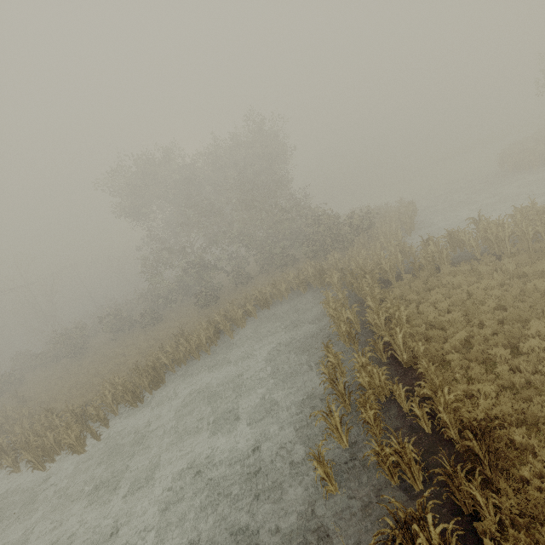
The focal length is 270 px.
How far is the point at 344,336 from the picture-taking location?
1205 centimetres

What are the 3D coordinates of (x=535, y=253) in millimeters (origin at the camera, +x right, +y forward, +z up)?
(12013, 12461, 876)

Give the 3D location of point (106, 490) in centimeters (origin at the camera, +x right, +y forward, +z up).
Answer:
(-655, 1072, -859)

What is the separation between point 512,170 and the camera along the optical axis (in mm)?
29281

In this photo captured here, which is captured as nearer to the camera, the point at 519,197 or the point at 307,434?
the point at 307,434

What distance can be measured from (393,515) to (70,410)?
57.5 ft

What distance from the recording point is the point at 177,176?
94.7 feet

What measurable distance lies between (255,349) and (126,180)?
22.5 metres

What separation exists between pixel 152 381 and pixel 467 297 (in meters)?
17.1

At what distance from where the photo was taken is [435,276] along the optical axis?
14.8m

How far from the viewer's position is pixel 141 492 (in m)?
9.90

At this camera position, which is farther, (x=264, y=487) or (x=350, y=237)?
(x=350, y=237)

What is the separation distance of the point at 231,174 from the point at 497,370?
84.4 feet

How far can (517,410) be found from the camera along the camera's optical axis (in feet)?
21.9

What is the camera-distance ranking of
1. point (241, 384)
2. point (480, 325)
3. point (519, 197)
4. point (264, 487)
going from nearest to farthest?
point (264, 487)
point (480, 325)
point (241, 384)
point (519, 197)

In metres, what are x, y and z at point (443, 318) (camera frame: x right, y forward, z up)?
(6.64, 10.60, -1.81)

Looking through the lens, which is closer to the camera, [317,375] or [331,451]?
[331,451]

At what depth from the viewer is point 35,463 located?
13312mm

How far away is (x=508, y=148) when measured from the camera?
33.4m

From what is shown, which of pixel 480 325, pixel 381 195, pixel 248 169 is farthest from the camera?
pixel 381 195

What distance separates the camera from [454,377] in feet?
28.3
